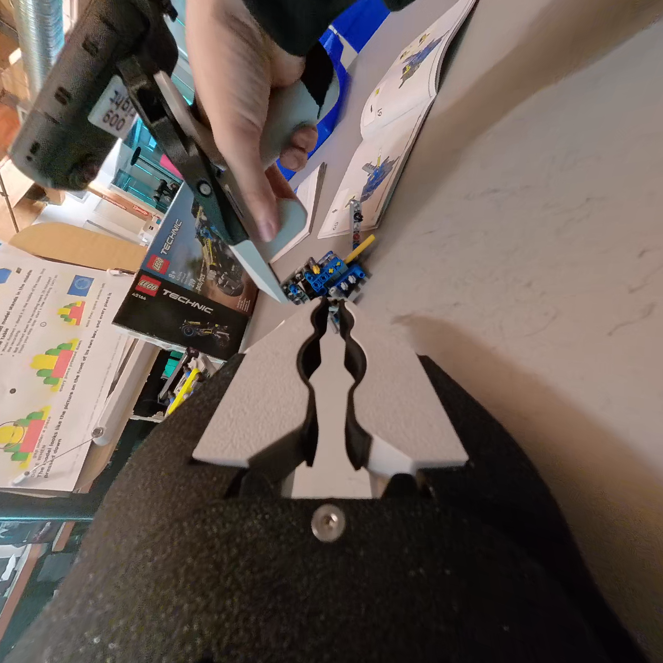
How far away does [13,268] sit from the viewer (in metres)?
0.38

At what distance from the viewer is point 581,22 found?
162 millimetres

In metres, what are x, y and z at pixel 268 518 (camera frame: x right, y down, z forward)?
(-0.011, 0.034, 0.051)

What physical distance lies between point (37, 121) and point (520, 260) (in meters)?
0.27

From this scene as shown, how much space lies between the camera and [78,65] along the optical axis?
14.9 cm

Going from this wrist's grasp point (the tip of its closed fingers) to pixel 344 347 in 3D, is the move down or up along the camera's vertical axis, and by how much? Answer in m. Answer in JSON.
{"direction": "down", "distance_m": 0.027}

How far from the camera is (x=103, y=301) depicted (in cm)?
39.3

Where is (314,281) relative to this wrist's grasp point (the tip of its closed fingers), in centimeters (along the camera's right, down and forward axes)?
(-1.3, -2.3, 5.5)

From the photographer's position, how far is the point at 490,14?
235mm

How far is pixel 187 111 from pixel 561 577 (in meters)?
0.24

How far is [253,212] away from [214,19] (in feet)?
0.29

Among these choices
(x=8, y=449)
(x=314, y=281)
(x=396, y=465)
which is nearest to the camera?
(x=396, y=465)

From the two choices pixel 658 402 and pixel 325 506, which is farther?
pixel 658 402

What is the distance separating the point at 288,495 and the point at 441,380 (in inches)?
6.22

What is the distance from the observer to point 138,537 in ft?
0.17

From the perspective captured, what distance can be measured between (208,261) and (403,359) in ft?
1.16

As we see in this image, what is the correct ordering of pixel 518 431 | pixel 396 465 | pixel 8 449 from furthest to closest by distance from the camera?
pixel 8 449
pixel 518 431
pixel 396 465

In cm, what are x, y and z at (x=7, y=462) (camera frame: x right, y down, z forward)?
(-36.6, 14.7, 31.4)

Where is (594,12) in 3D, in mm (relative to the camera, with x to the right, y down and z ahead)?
(149, -181, 158)

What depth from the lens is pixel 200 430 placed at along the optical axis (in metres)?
0.07

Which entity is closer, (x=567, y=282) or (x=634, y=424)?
(x=634, y=424)

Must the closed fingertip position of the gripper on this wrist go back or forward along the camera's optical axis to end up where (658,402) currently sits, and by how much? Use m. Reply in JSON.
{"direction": "back", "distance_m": 0.066}

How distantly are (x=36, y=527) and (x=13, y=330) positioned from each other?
4.856ft

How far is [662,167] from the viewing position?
0.11 meters

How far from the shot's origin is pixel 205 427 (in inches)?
2.80

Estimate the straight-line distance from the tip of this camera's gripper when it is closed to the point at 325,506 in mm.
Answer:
111

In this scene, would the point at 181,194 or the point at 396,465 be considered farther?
the point at 181,194
